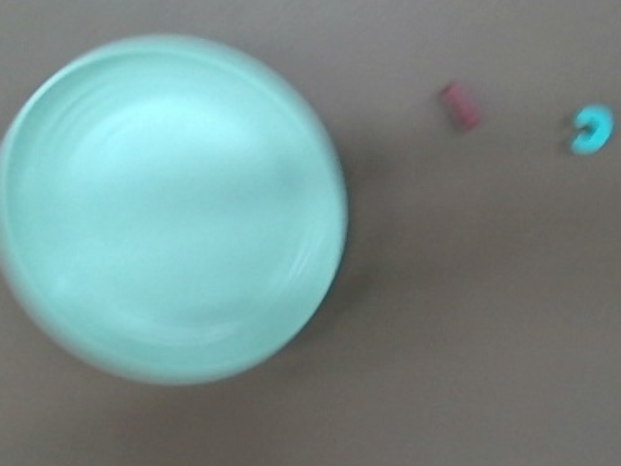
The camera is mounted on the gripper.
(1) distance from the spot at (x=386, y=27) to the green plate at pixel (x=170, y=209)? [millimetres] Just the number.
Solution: 161
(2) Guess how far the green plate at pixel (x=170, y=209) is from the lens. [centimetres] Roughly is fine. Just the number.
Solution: 39
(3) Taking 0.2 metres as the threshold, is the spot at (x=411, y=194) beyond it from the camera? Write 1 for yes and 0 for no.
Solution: 1
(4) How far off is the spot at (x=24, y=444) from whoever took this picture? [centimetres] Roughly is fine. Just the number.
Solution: 43
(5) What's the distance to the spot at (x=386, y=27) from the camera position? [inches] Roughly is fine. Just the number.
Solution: 15
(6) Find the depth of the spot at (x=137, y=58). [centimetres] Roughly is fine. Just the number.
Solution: 36
